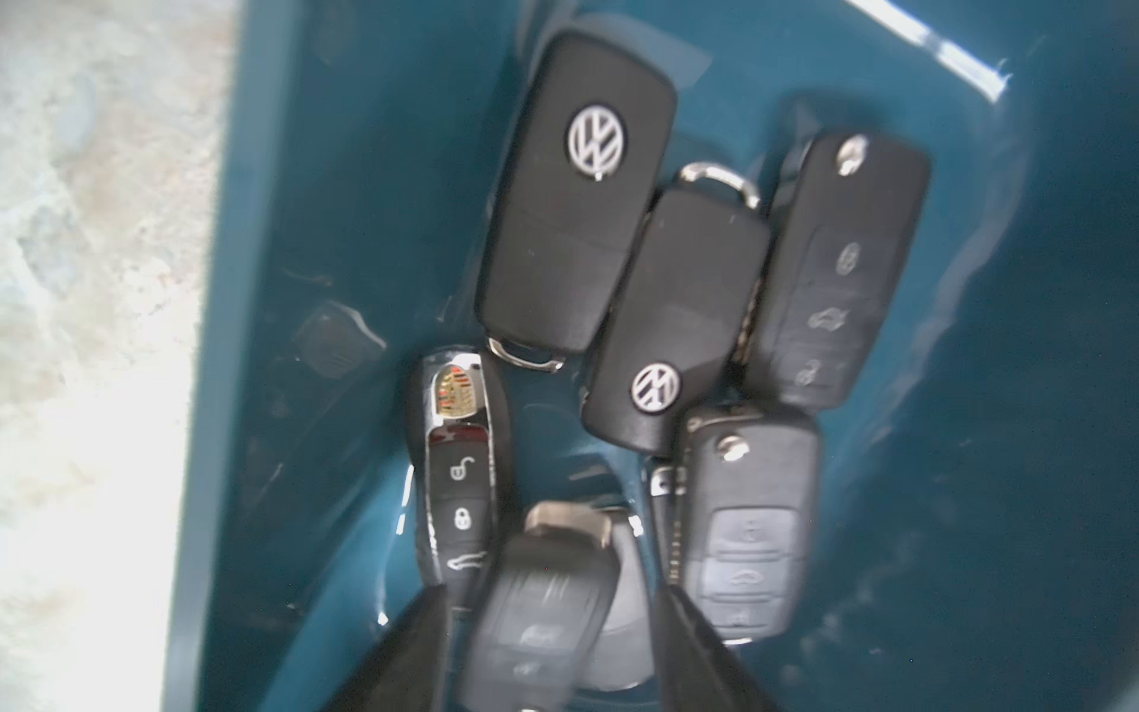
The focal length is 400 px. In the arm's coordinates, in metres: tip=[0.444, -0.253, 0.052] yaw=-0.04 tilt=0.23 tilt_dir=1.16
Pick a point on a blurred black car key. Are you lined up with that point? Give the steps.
Blurred black car key: at (537, 616)
Where the gripper would land: (555, 597)
Gap right in the picture ≈ -0.005 m
Gap up in the picture ≈ -0.003 m
Picture right, in the arm's axes = (cos(yaw), sin(yaw)) = (cos(-0.04), sin(-0.04)) = (0.999, -0.040)
Picture up, in the arm's axes = (-sin(yaw), cos(yaw)) = (0.040, 0.999)
Move = gap right * picture right + gap up * picture up = -0.005 * (0.999, -0.040) + (-0.003) * (0.040, 0.999) = (-0.005, -0.003) m
New position = tip + move = (0.444, -0.253) + (-0.005, -0.003) = (0.439, -0.256) m
Length of the move = sqrt((-0.005)^2 + (-0.003)^2) = 0.006 m
Lined up (within 0.02 m)? 0.006 < 0.02, so yes
